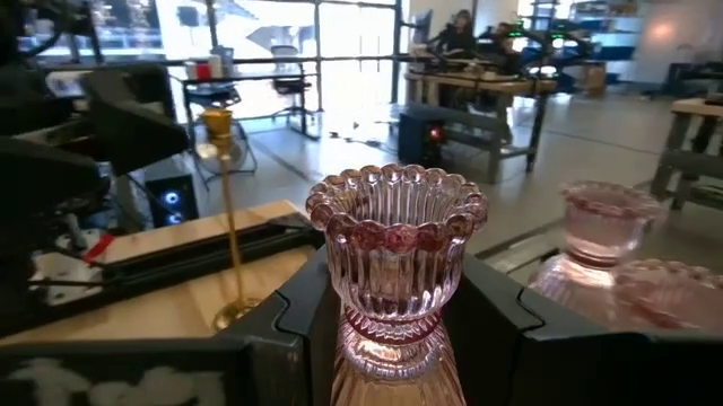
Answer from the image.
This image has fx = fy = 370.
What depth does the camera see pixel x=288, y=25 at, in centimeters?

465.4 cm or so.

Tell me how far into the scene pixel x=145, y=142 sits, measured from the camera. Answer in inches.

It's about 7.5 in away.

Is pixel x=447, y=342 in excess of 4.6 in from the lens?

No.

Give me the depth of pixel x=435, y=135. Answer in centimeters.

Around 331.6 cm.

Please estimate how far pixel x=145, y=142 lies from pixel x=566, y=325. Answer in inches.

Close to 8.0 in.

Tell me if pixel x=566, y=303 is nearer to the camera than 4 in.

No.

